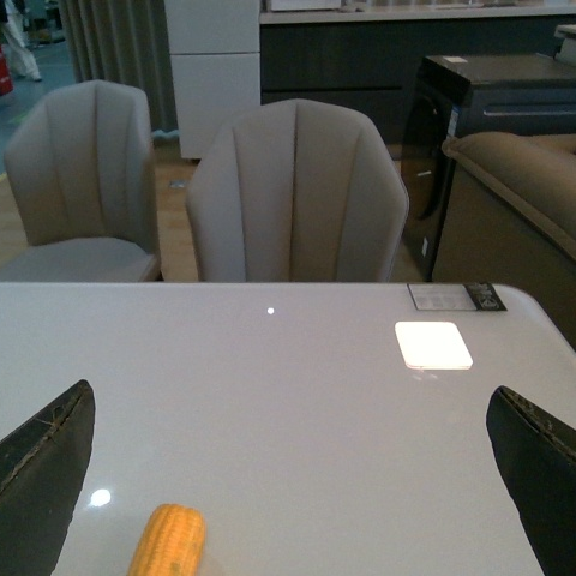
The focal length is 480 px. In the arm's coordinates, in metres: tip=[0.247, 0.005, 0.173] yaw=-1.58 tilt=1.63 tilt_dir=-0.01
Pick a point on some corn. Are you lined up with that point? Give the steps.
Corn: at (168, 544)
Spot straight below the gripper: below the picture
Offset right in the picture ≈ -0.080 m
Offset up in the picture ≈ 0.157 m
Picture right, in the arm's axes = (cos(yaw), sin(yaw)) = (cos(-1.58), sin(-1.58)) = (-0.009, -1.000)
Picture up, in the arm's axes = (-sin(yaw), cos(yaw)) = (1.000, -0.009)
Move = offset right × picture right + offset up × picture up = -0.080 × (-0.009, -1.000) + 0.157 × (1.000, -0.009) = (0.158, 0.079) m
New position = tip + move = (0.247, 0.005) + (0.158, 0.079) = (0.405, 0.084) m
Length of the move = √(0.158² + 0.079²) = 0.177 m
Lined up (within 0.02 m)? 0.177 ≥ 0.02, so no
